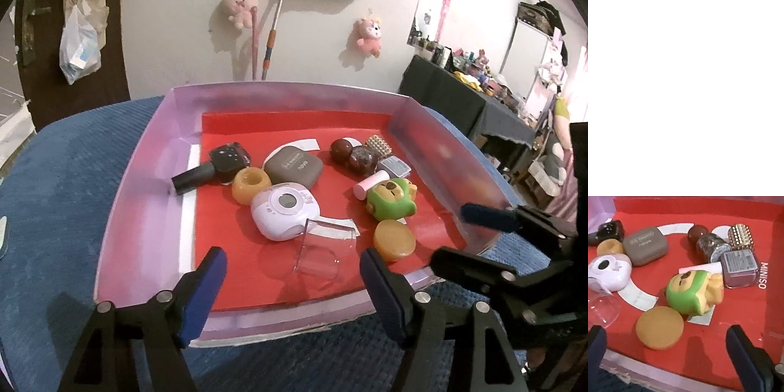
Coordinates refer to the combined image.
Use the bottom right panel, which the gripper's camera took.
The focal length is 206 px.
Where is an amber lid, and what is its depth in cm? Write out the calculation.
Location: (660, 327)
Endpoints: (639, 339), (682, 316)
Span in the image = √((682 − 639)² + (339 − 316)²) = 49 px
Real span ≈ 3.8 cm
Depth = focal length × real span ÷ span in the image = 206 × 3.8 ÷ 49 = 16.0 cm
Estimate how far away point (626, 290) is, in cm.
21.1
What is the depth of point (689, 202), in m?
0.261
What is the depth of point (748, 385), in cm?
7.6
